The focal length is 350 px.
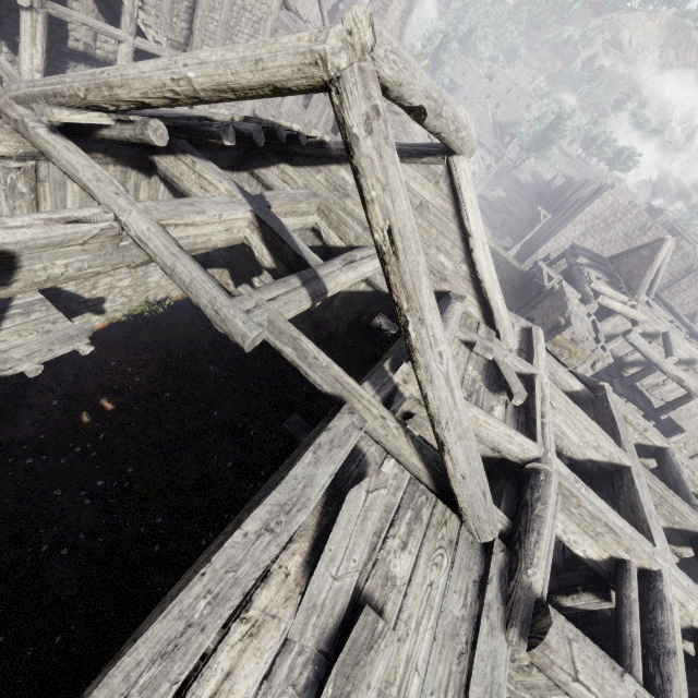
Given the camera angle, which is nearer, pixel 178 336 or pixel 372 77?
pixel 372 77

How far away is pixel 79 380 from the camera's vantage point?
8336 millimetres

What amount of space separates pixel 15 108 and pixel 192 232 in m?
2.63

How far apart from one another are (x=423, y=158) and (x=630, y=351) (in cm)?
1921

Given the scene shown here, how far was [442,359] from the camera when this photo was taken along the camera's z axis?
3604mm

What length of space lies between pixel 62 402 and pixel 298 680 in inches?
321

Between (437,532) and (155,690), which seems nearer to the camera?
(155,690)

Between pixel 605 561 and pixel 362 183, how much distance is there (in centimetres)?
632

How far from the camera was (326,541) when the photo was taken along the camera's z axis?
10.6 feet

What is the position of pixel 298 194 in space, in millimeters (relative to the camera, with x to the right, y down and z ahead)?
(-1115, -3392, 7672)

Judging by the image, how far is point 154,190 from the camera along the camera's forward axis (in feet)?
25.3

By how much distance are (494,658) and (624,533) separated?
307 centimetres

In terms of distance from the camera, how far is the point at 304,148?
7953 millimetres

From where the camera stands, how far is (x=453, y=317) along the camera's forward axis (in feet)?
21.8

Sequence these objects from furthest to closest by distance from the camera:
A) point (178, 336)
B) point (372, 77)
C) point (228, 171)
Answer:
point (178, 336)
point (228, 171)
point (372, 77)

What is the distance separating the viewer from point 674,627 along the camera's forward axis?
178 inches

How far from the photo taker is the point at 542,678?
12.2ft

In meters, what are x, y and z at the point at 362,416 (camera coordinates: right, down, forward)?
(0.17, 0.86, 4.47)

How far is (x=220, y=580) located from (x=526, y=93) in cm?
8169

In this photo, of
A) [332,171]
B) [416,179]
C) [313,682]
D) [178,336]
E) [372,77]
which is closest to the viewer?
[313,682]

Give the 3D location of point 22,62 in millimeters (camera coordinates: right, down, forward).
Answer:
(-8986, -7876, 9602)

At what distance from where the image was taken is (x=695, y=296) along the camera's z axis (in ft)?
96.4

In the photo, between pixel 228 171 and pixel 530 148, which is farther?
pixel 530 148
